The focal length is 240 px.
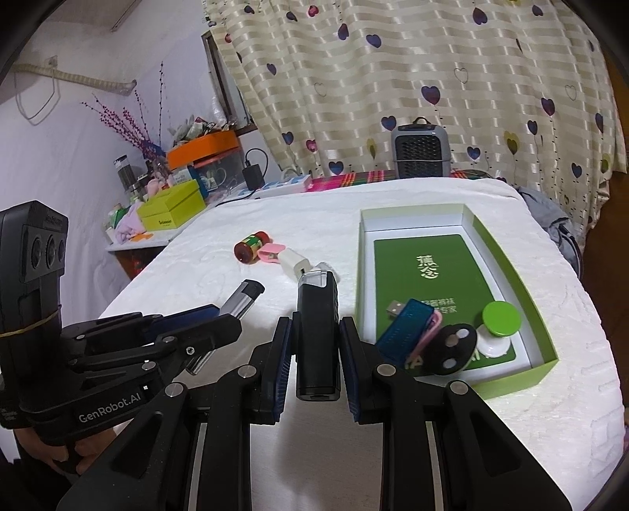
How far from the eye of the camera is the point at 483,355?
141 millimetres

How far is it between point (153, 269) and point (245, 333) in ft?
1.103

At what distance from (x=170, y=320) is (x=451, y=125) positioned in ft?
2.684

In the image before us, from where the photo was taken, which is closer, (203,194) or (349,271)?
(349,271)

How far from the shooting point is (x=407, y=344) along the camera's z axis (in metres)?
0.143

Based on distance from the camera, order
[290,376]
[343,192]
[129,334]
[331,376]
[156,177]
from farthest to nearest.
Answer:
[156,177], [343,192], [290,376], [129,334], [331,376]

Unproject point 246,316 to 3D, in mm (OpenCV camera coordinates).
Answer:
(-73, 58, 253)

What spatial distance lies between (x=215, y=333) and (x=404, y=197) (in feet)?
1.218

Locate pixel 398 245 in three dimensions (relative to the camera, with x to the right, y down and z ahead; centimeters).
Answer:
(10.3, -2.1, 27.9)

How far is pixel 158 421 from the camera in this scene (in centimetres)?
4.9

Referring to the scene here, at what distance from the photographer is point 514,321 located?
12.4 cm

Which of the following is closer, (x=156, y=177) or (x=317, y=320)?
(x=317, y=320)

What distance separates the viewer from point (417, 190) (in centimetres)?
39.6

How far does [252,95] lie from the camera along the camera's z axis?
68.2cm

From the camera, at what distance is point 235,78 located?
641mm

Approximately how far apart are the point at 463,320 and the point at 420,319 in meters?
0.057

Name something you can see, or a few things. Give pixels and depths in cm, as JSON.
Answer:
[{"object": "black disc", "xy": [456, 348], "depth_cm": 13.2}, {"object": "blue USB stick", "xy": [409, 328], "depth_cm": 15.1}, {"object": "green box", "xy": [507, 275], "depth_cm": 16.8}, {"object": "green cap", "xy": [501, 319], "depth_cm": 13.0}, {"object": "black lighter", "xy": [317, 338], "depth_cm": 10.5}]

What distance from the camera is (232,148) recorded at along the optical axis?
2.705 feet
